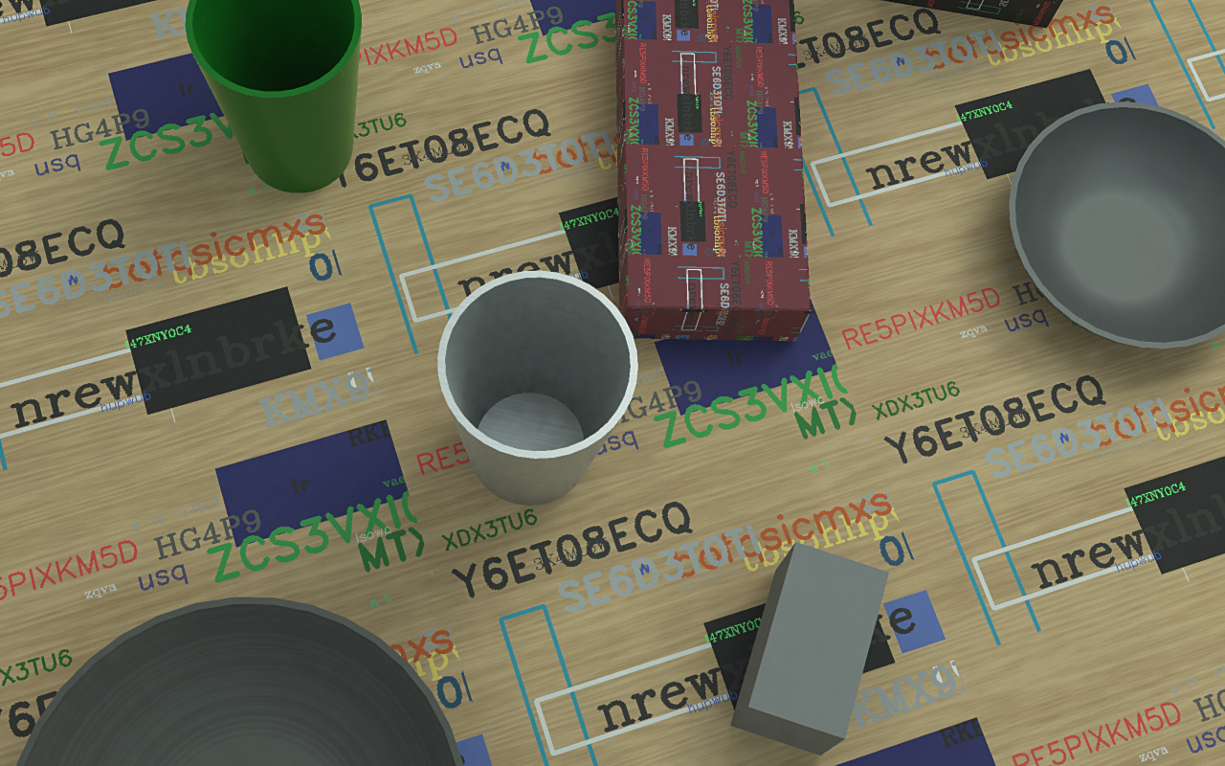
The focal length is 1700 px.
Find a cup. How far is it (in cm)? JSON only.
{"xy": [536, 381], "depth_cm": 78.7}
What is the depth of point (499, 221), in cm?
83.0
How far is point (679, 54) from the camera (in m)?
0.82
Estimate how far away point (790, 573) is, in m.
0.73
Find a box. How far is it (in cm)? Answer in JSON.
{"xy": [710, 170], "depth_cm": 80.4}
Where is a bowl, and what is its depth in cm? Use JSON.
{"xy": [1125, 223], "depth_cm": 85.2}
